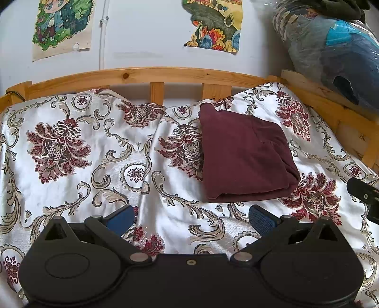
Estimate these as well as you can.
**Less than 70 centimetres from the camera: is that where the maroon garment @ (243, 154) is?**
Yes.

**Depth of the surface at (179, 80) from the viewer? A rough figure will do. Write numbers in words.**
Fifty-nine centimetres.

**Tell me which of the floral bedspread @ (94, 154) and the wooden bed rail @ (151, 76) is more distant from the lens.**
The wooden bed rail.

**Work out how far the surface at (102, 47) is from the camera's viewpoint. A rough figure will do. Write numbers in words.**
Forty-nine centimetres.

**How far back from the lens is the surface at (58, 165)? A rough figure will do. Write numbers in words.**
Thirty-three centimetres.

